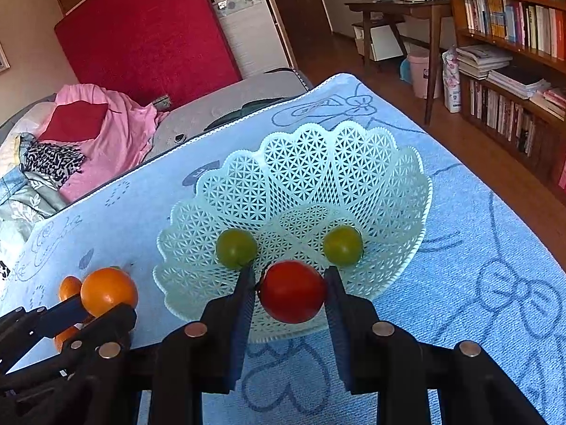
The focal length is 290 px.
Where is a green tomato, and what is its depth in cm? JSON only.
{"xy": [236, 250], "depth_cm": 22.9}
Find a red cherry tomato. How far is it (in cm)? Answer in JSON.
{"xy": [291, 290], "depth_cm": 10.9}
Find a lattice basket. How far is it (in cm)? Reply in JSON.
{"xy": [312, 180], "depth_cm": 28.4}
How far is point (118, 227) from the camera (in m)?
0.379
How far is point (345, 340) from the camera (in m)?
0.077
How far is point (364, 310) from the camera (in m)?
0.088
